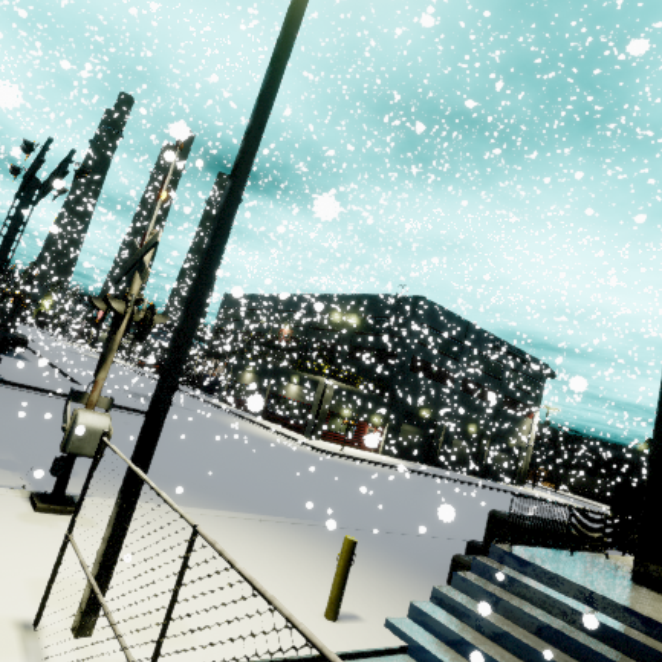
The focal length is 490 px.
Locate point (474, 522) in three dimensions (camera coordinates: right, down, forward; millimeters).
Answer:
(6602, 8755, 23290)

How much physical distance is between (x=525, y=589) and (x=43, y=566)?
7.34 m

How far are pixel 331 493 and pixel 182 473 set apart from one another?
6559 millimetres

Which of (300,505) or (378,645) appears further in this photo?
(300,505)

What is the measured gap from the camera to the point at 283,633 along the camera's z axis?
21.9 ft

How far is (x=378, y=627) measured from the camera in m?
7.81

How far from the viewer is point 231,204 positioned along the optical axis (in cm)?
592

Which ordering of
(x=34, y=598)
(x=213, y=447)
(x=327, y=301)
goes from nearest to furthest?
1. (x=34, y=598)
2. (x=213, y=447)
3. (x=327, y=301)

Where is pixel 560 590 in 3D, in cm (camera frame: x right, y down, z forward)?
(382, 432, 854)

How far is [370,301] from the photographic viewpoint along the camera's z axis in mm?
51113

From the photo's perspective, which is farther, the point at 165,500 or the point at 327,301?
the point at 327,301

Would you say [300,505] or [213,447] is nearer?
[300,505]

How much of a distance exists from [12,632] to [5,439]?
31.8 ft

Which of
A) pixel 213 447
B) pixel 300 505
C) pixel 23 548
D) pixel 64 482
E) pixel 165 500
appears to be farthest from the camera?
pixel 213 447

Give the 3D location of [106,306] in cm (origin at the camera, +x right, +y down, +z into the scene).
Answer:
(-428, -48, 918)

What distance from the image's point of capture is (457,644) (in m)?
7.50

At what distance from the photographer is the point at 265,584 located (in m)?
8.08

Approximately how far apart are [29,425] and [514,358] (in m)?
49.3

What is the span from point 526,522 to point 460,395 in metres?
41.2

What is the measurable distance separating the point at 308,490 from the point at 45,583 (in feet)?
43.6

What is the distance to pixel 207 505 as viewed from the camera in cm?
1262

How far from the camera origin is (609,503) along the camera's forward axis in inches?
3224

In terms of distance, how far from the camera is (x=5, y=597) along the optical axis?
5.54 m
